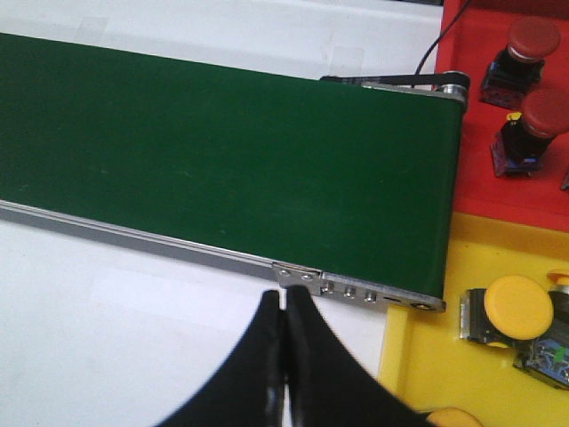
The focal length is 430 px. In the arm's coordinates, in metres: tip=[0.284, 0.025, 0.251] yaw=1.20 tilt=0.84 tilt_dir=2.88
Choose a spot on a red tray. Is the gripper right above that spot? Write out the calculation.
Red tray: pixel (534, 200)
Where the gripper would land: (326, 379)
Error right in the picture ≈ 0.177 m
Error up in the picture ≈ 0.134 m
Picture right, in the arm's axes = (cos(yaw), sin(yaw)) = (cos(1.20), sin(1.20)) = (0.362, 0.932)
Picture up, in the arm's axes = (-sin(yaw), cos(yaw)) = (-0.932, 0.362)
Move = error right · picture right + error up · picture up = 0.177 · (0.362, 0.932) + 0.134 · (-0.932, 0.362) = (-0.061, 0.213) m
Goal = tip + move = (0.284, 0.025) + (-0.061, 0.213) = (0.223, 0.238) m
Distance to move = √((-0.061)² + 0.213²) = 0.222 m
Lined up (within 0.02 m)? 0.222 ≥ 0.02, so no
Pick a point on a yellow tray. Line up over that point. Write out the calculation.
Yellow tray: pixel (436, 369)
Where the gripper would land: (326, 379)
Error right in the picture ≈ 0.076 m
Error up in the picture ≈ 0.009 m
Picture right, in the arm's axes = (cos(yaw), sin(yaw)) = (cos(1.20), sin(1.20)) = (0.362, 0.932)
Picture up, in the arm's axes = (-sin(yaw), cos(yaw)) = (-0.932, 0.362)
Move = error right · picture right + error up · picture up = 0.076 · (0.362, 0.932) + 0.009 · (-0.932, 0.362) = (0.019, 0.074) m
Goal = tip + move = (0.284, 0.025) + (0.019, 0.074) = (0.303, 0.099) m
Distance to move = √(0.019² + 0.074²) = 0.076 m
Lined up to begin with (within 0.02 m)? 0.076 ≥ 0.02, so no
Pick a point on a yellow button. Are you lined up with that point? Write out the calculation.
Yellow button: pixel (518, 306)
Where the gripper would land: (326, 379)
Error right in the picture ≈ 0.115 m
Error up in the picture ≈ 0.034 m
Picture right, in the arm's axes = (cos(yaw), sin(yaw)) = (cos(1.20), sin(1.20)) = (0.362, 0.932)
Picture up, in the arm's axes = (-sin(yaw), cos(yaw)) = (-0.932, 0.362)
Move = error right · picture right + error up · picture up = 0.115 · (0.362, 0.932) + 0.034 · (-0.932, 0.362) = (0.010, 0.119) m
Goal = tip + move = (0.284, 0.025) + (0.010, 0.119) = (0.294, 0.144) m
Distance to move = √(0.010² + 0.119²) = 0.119 m
Lined up (within 0.02 m)? 0.119 ≥ 0.02, so no
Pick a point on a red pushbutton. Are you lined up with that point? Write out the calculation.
Red pushbutton: pixel (544, 106)
Where the gripper would land: (326, 379)
Error right in the picture ≈ 0.164 m
Error up in the picture ≈ 0.167 m
Picture right, in the arm's axes = (cos(yaw), sin(yaw)) = (cos(1.20), sin(1.20)) = (0.362, 0.932)
Picture up, in the arm's axes = (-sin(yaw), cos(yaw)) = (-0.932, 0.362)
Move = error right · picture right + error up · picture up = 0.164 · (0.362, 0.932) + 0.167 · (-0.932, 0.362) = (-0.096, 0.213) m
Goal = tip + move = (0.284, 0.025) + (-0.096, 0.213) = (0.188, 0.238) m
Distance to move = √((-0.096)² + 0.213²) = 0.234 m
Lined up (within 0.02 m)? 0.234 ≥ 0.02, so no
